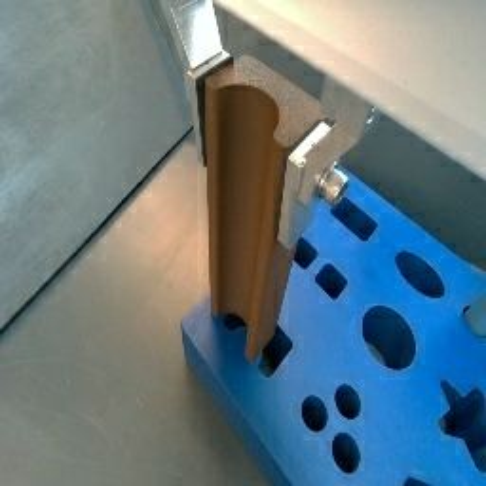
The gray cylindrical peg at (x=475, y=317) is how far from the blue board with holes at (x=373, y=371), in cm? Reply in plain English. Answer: About 9.8 centimetres.
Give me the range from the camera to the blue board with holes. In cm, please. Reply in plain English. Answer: I'd say 22.5 centimetres.
